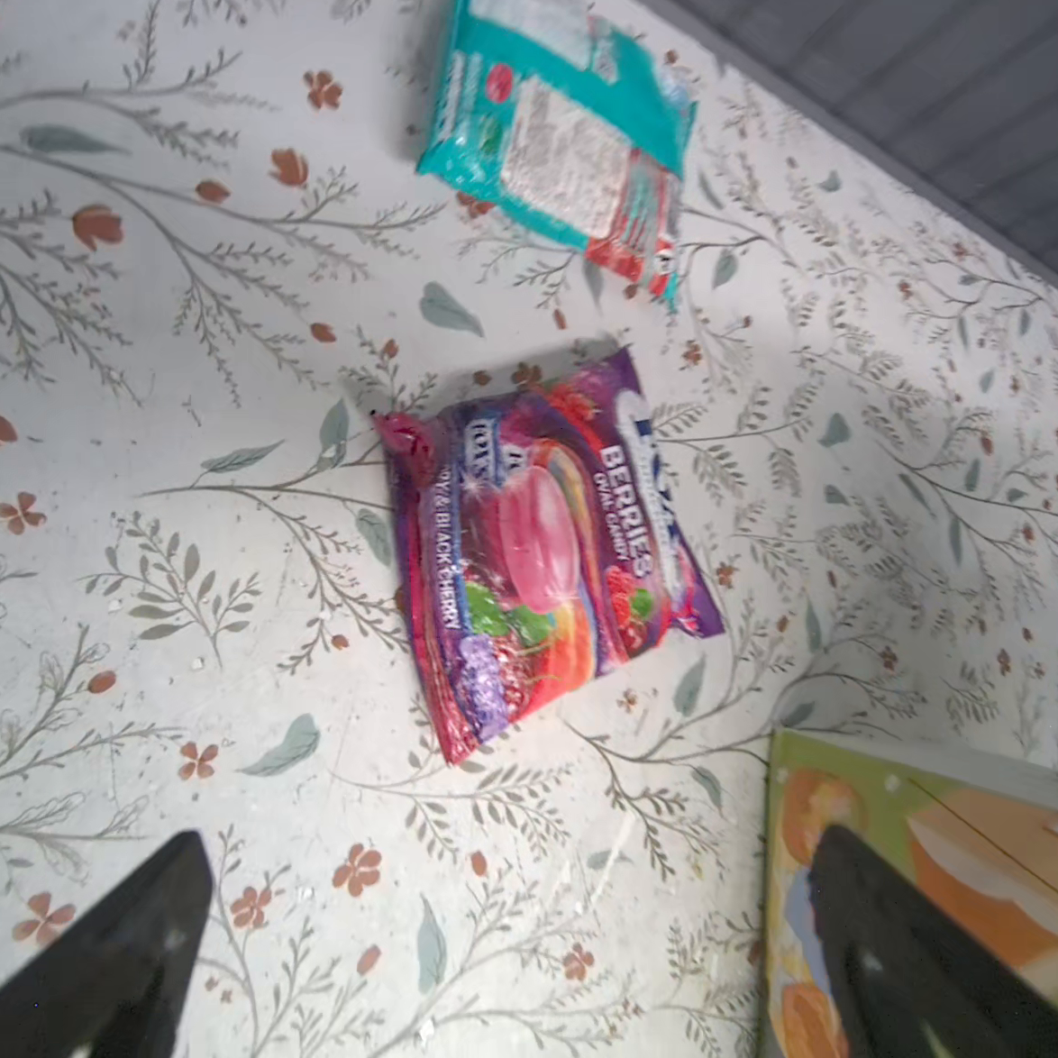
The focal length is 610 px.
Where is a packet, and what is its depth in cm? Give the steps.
Pixel: (547, 564)
Endpoints: (485, 399), (581, 684)
Size in the image = sqrt((581 - 485)**2 + (684 - 399)**2) = 301 px
Actual size ~ 11.3 cm
Distance = focal length * actual size / size in the image = 610 * 11.3 / 301 = 22.9 cm
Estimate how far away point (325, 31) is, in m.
0.26
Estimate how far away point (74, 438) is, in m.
0.20
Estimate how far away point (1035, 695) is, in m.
0.44
